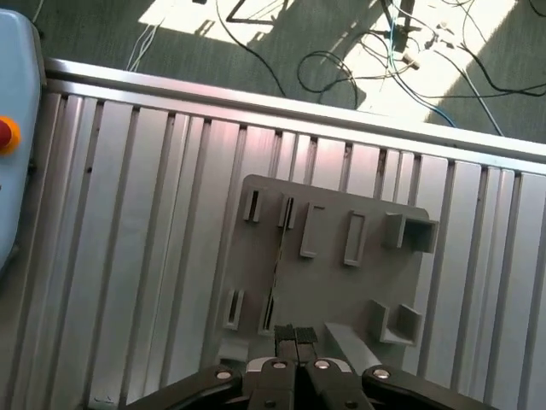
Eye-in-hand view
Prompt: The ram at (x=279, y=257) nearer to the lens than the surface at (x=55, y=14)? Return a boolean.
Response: True

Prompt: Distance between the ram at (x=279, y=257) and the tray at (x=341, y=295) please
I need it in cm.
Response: ~7.9 cm

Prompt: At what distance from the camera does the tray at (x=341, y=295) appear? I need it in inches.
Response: ~14.3 in

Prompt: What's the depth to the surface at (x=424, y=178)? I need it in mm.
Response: ~378 mm

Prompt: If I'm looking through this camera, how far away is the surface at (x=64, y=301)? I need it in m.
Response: ~0.364 m

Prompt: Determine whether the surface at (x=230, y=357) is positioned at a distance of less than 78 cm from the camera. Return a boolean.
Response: True

